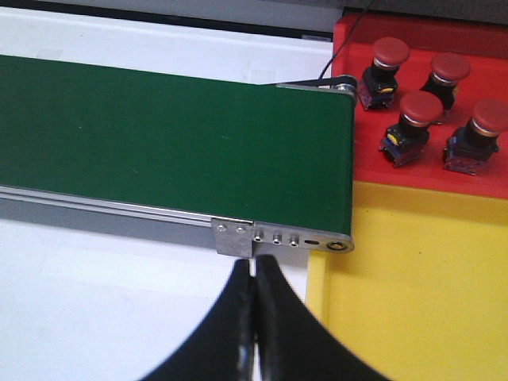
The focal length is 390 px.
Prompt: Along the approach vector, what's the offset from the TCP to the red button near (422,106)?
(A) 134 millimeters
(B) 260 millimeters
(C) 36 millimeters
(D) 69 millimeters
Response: B

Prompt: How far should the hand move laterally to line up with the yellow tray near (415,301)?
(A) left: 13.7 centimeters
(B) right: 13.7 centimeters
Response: B

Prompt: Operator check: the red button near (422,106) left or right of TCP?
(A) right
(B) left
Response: A

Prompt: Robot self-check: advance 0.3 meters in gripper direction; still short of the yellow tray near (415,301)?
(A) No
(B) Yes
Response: A

